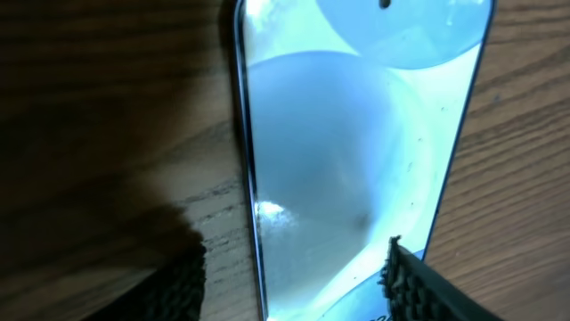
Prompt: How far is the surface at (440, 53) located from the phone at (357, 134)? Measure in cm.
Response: 3.2 cm

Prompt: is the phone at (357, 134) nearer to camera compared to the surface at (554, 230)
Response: yes

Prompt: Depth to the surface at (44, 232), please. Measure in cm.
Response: 7.3 cm

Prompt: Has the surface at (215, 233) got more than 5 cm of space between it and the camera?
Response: yes

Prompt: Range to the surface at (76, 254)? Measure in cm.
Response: 7.9 cm

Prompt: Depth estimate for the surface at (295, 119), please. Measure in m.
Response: 0.076 m

